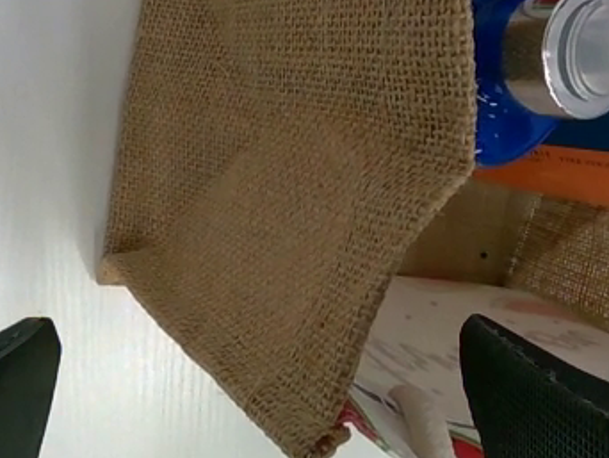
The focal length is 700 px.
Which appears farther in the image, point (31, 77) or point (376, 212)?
point (31, 77)

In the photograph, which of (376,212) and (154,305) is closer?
(376,212)

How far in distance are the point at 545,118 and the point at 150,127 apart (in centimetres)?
13.6

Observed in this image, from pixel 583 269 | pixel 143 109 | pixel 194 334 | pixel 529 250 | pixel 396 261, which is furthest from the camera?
pixel 529 250

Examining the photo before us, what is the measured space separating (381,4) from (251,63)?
2.68 inches

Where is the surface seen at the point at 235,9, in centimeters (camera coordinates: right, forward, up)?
(-2.2, 21.8, 6.9)

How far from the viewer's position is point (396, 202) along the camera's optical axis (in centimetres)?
14.6

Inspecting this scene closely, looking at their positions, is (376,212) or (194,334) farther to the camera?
(194,334)

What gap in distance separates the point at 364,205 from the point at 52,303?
0.15 metres

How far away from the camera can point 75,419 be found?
0.27m

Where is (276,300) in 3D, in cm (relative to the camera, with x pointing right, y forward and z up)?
(-0.7, 17.9, -1.8)

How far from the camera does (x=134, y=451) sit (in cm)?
28.9

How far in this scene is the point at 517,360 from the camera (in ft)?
0.40

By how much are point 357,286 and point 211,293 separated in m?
0.07

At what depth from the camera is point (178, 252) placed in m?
0.24

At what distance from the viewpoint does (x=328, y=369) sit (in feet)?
0.47

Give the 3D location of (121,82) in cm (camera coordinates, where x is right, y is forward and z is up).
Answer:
(-6.8, 25.5, 5.4)

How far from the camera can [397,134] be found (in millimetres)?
161

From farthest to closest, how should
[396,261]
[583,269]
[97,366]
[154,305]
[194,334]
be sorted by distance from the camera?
[583,269]
[97,366]
[154,305]
[194,334]
[396,261]

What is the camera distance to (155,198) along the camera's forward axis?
9.88 inches

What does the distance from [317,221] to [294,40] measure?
50 mm

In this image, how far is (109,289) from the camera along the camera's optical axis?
0.883 ft

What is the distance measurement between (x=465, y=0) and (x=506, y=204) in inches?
9.41
